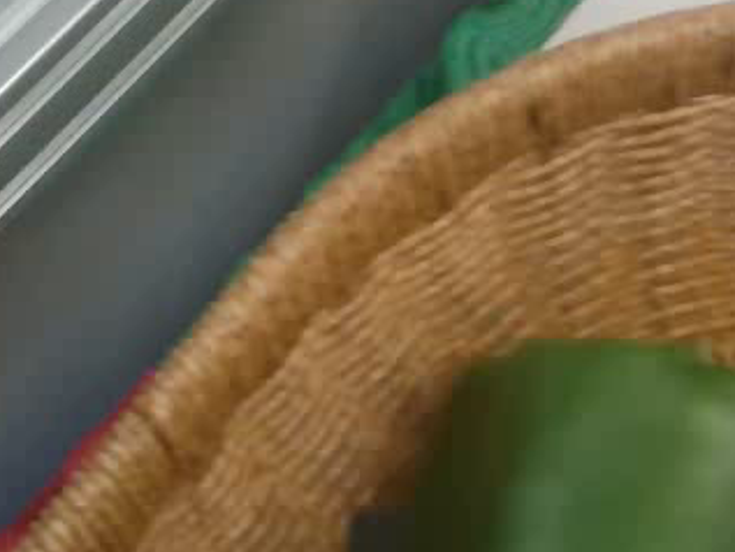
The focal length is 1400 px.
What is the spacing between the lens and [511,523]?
0.727 feet

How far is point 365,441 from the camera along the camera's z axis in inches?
11.86

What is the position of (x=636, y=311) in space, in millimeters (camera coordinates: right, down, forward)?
(61, 8, 314)

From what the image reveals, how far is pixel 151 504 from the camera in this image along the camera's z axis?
27.9 centimetres

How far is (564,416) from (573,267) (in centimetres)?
8.6

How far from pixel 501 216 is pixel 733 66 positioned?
0.194 feet

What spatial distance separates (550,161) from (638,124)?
0.021 meters

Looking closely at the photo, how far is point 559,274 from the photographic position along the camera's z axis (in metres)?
0.312

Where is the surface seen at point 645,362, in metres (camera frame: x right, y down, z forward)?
(0.048, 0.015, 0.238)

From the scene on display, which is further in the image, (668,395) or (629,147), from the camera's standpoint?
(629,147)

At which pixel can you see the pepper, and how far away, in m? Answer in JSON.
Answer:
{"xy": [615, 546], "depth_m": 0.216}

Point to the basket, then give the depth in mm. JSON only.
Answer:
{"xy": [409, 349], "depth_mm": 305}

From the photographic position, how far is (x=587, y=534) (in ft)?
0.713

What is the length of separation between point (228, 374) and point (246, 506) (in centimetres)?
2.8

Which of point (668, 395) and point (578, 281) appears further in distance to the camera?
point (578, 281)

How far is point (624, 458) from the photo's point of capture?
0.734ft

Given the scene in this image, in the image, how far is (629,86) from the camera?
0.980ft

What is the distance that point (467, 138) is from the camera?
294mm
